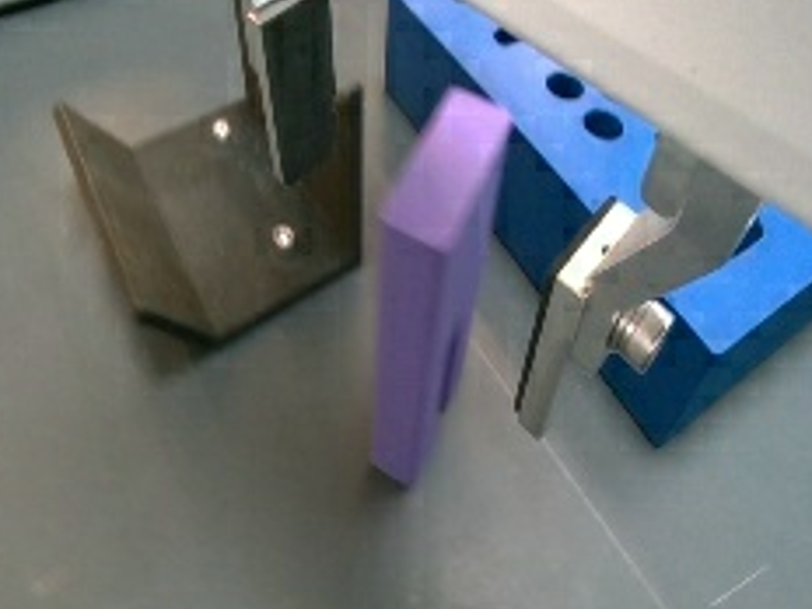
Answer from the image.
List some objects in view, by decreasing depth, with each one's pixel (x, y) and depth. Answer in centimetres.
1. dark metal bracket: [201, 229], 27.2 cm
2. purple rectangular block: [439, 211], 14.6 cm

